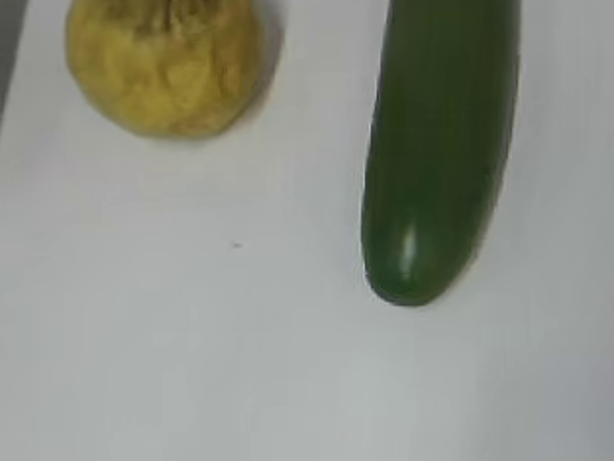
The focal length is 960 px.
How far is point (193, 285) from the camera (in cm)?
37.3
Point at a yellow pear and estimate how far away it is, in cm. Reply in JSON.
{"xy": [163, 36], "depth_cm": 33.8}
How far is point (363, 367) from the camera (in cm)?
35.4
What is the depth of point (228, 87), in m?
0.360
